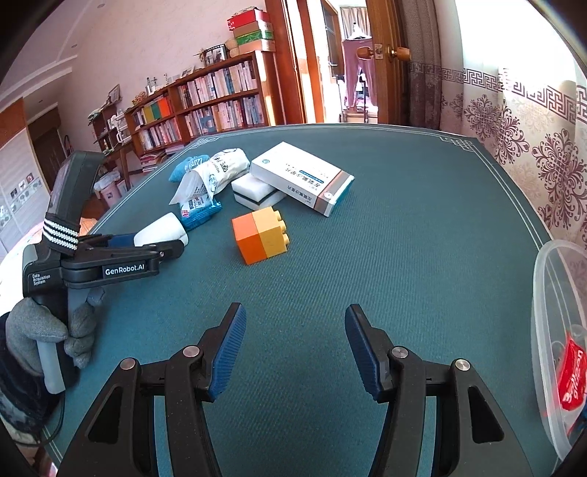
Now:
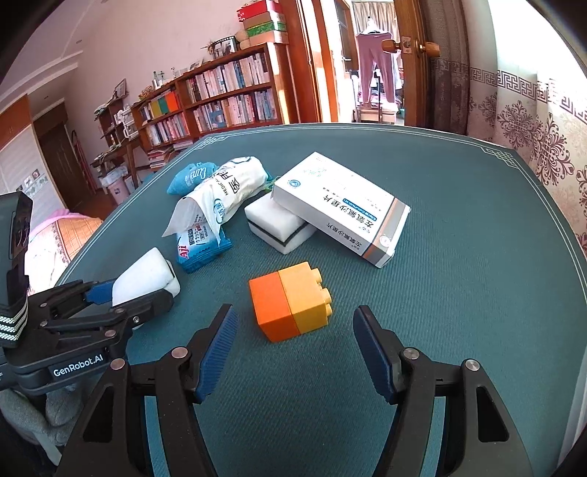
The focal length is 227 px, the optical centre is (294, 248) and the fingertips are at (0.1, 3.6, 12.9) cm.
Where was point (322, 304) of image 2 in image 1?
[278, 228]
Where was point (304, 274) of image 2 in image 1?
[268, 213]
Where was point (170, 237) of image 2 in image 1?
[175, 205]
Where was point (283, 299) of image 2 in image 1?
[253, 226]
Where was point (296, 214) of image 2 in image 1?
[267, 182]
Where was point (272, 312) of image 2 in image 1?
[246, 234]
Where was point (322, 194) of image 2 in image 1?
[284, 167]
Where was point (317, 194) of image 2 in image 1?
[281, 167]
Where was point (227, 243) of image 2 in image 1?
[218, 205]
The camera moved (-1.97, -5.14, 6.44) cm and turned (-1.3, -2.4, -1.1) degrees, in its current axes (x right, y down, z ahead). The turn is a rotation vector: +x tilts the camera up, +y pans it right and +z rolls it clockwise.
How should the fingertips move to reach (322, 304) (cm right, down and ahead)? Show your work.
Match in image 1: (278, 228)
Lens distortion: small
With the camera's turn undone = (278, 228) rotated by (1.3, 2.4, 1.1) degrees = (288, 223)
Shift in y = 223 - 304 = -81 px
Pixels from centre = 223 - 248 = -25 px
Depth = (focal length * move down - pixels from centre * move ahead) / shift = (227 * (-5.14) - (-25) * 6.44) / (-81) = (-1166.78 - (-161)) / (-81) = -1005.78 / (-81) = 12.4 cm
Right of the camera = (x - centre x) * depth / focal length = (322 - 294) * 12.4 / 227 = 1.5 cm
Down from the camera = (y - centre y) * depth / focal length = (304 - 248) * 12.4 / 227 = 3.1 cm
From the fingertips = (right, down, depth) - fingertips = (1.5, 3.1, 12.4) - (0.1, 3.6, 12.9) = (1.4, -0.5, -0.5) cm
Between the fingers? yes
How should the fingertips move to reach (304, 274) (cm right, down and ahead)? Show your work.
Match in image 1: (268, 213)
Lens distortion: small
With the camera's turn undone = (268, 213) rotated by (1.3, 2.4, 1.1) degrees = (278, 207)
Shift in y = 207 - 274 = -67 px
Pixels from centre = 207 - 248 = -41 px
Depth = (focal length * move down - pixels from centre * move ahead) / shift = (227 * (-5.14) - (-41) * 6.44) / (-67) = (-1166.78 - (-264.04)) / (-67) = -902.74 / (-67) = 13.5 cm
Right of the camera = (x - centre x) * depth / focal length = (304 - 294) * 13.5 / 227 = 0.6 cm
Down from the camera = (y - centre y) * depth / focal length = (274 - 248) * 13.5 / 227 = 1.5 cm
From the fingertips = (right, down, depth) - fingertips = (0.6, 1.5, 13.5) - (0.1, 3.6, 12.9) = (0.5, -2.1, 0.6) cm
Between the fingers? no
